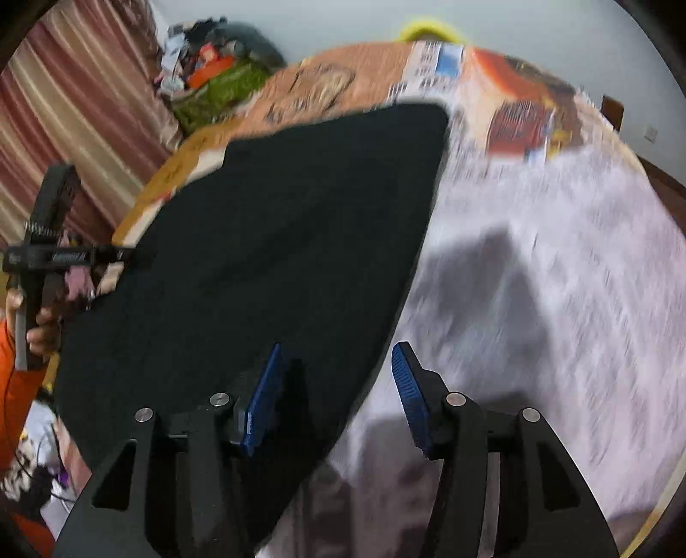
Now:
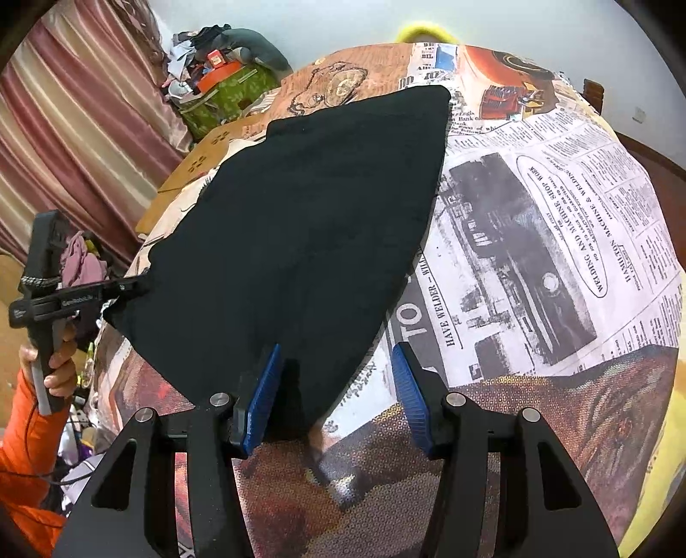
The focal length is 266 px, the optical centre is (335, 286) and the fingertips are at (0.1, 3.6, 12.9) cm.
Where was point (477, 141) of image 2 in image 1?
[479, 199]
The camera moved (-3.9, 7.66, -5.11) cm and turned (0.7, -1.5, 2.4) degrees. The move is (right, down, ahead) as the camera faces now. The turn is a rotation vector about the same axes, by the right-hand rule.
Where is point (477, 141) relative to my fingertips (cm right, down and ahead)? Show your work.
Match in image 1: (479, 199)
Lens distortion: too large to triangulate
Estimated depth ≈ 20.3 cm
Right of the camera ≈ 13.9 cm
Down from the camera ≈ -14.1 cm
Offset = (right, down, depth) - fingertips = (13.9, -14.1, 20.3) - (0.1, 3.6, 12.9) = (13.8, -17.7, 7.4) cm
Would closing now pinch that exact spot? no
